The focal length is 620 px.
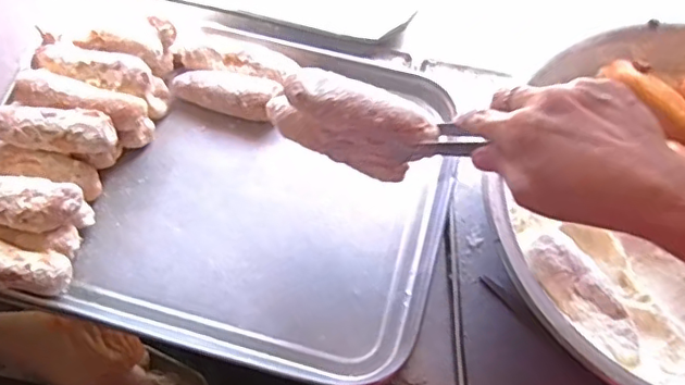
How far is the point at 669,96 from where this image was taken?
0.500 meters

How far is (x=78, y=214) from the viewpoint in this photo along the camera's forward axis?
49.3cm

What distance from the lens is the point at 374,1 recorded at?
206.8 cm

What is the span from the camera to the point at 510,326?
50.7 centimetres

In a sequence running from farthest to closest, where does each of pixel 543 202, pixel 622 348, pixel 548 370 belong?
pixel 548 370 > pixel 622 348 > pixel 543 202

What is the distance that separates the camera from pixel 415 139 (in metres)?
0.416

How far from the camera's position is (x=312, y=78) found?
42.1 centimetres

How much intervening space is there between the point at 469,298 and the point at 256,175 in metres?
0.210

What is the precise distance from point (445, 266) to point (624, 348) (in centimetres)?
14.4

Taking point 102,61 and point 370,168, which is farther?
point 102,61

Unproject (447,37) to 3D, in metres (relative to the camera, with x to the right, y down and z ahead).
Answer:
(0.254, -0.381, 1.606)

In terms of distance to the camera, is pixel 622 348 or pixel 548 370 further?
pixel 548 370

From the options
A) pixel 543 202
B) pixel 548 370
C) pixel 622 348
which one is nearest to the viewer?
pixel 543 202

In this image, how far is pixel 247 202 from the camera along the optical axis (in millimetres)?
536

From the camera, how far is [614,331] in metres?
0.452

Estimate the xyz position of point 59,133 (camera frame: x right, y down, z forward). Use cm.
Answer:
(-23.0, -4.7, 48.9)

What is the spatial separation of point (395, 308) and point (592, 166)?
218 mm

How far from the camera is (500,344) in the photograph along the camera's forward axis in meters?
0.501

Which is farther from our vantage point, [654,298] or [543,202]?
[654,298]

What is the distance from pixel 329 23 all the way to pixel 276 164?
1.586 meters

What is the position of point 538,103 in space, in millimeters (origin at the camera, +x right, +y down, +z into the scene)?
(103, -46, 343)

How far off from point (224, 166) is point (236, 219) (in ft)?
0.172
